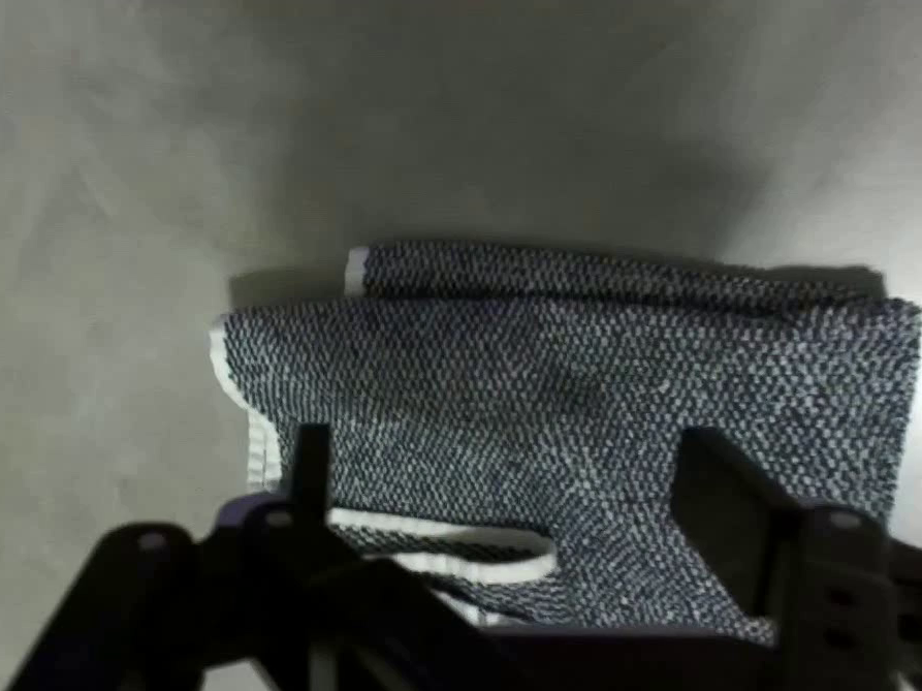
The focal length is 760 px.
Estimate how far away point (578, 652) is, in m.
0.093
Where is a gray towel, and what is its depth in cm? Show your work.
Location: (508, 380)
Opposite edges: (250, 410), (896, 470)
Size in pixels = √((896 - 250)² + (470 - 410)²) = 649 px
Real size ≈ 22.4 cm
Depth = focal length · real size / size in pixels = 760 · 22.4 / 649 = 26.2 cm
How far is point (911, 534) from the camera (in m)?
0.255
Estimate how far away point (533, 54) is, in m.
0.260
